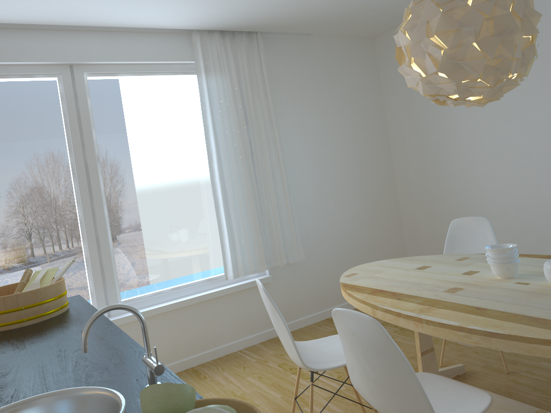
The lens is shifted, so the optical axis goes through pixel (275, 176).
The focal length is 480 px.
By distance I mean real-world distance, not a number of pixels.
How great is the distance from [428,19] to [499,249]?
1155mm

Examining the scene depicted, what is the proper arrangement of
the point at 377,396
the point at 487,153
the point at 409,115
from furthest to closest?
the point at 409,115 > the point at 487,153 > the point at 377,396

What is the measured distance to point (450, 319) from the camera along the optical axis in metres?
1.91

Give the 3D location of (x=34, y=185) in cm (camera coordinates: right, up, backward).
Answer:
(-172, -6, -340)

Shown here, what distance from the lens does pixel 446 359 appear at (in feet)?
10.6

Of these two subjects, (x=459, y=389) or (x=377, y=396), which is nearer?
(x=377, y=396)

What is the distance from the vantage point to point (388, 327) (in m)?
4.02

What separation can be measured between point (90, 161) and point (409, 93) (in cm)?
308

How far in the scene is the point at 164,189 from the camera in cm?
389

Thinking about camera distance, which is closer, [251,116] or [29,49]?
[29,49]

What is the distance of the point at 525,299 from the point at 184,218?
2.67 metres

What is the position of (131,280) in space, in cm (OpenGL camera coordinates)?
(-112, -81, -370)

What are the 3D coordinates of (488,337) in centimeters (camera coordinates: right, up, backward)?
(78, -59, -174)

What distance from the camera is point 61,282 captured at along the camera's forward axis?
83.8 inches

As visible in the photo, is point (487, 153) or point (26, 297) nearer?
point (26, 297)

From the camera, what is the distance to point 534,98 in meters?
3.73

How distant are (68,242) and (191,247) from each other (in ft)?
3.15

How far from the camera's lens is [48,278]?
2.26 metres

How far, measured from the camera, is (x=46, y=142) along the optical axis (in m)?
3.46

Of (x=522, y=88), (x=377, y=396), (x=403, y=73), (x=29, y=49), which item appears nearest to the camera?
(x=377, y=396)

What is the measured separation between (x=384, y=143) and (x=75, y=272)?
3.24 m

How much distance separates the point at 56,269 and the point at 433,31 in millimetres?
2075

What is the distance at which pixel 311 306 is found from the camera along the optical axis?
4.43 m
